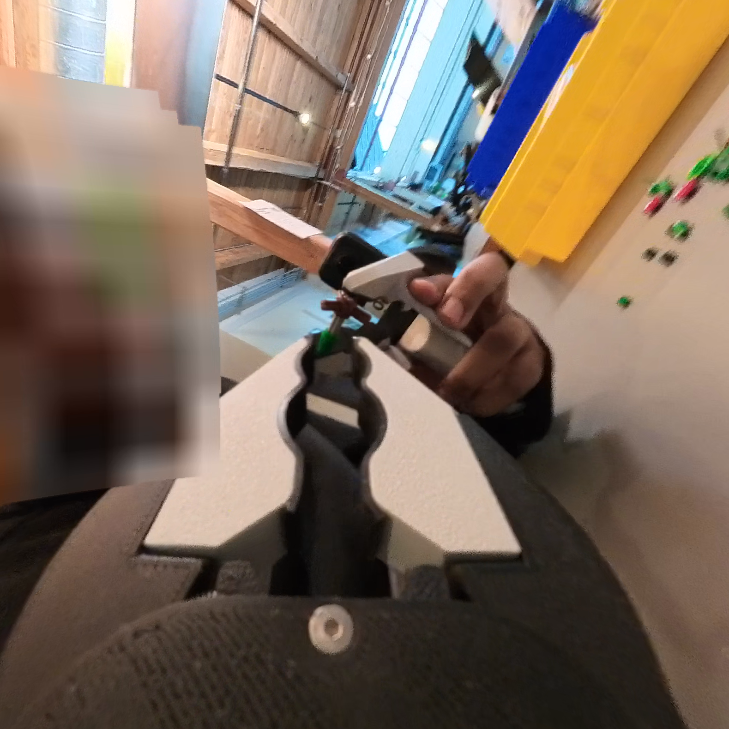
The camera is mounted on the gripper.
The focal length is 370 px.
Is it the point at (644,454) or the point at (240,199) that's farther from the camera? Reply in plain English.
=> The point at (240,199) is the farther one.
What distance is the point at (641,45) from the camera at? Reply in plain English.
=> I'd say 37.1cm.
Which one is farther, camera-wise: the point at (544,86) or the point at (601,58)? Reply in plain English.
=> The more distant is the point at (544,86).
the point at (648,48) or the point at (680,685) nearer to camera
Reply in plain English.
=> The point at (680,685) is closest.
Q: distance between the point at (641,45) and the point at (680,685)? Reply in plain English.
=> That's roughly 48.7cm.
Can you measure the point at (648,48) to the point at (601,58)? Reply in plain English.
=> 3.8cm
